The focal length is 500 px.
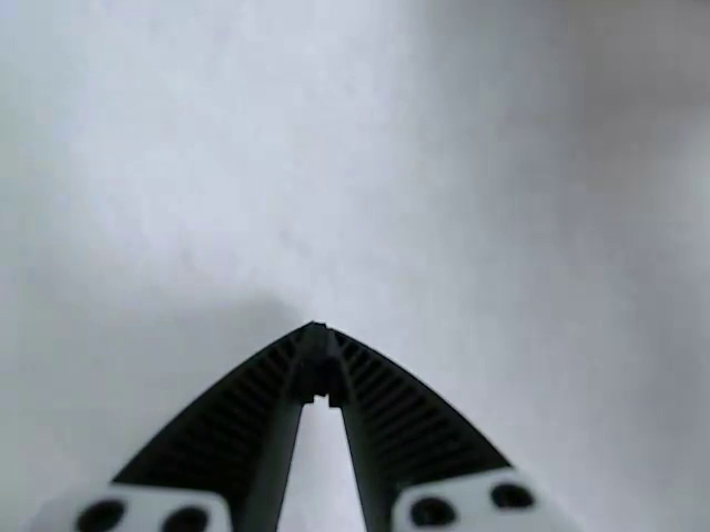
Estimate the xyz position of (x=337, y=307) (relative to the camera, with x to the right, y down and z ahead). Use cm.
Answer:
(-0.5, 1.1, 13.8)

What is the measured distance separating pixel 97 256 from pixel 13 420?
49 millimetres

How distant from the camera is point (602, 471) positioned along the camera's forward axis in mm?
137

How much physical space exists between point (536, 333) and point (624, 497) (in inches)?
1.99

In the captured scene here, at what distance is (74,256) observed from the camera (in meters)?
0.14

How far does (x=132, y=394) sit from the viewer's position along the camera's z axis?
13.6 centimetres

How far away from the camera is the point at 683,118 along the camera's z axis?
0.14 metres

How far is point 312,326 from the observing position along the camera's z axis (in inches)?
5.09

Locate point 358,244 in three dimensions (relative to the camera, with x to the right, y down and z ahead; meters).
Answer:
(0.001, -0.006, 0.140)

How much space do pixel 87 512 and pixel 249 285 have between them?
2.90 inches

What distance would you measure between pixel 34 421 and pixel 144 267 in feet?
0.17

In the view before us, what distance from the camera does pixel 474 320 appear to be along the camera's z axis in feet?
0.46

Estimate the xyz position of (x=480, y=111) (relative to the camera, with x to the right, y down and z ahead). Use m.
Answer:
(0.035, -0.044, 0.142)

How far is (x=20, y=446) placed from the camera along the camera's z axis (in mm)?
135

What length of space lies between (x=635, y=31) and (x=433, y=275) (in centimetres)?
9.2

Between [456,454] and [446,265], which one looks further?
[446,265]

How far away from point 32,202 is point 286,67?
8.0 centimetres

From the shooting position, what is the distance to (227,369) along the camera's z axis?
137mm

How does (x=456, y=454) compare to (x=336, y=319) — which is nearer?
(x=456, y=454)

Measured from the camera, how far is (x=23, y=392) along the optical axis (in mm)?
136
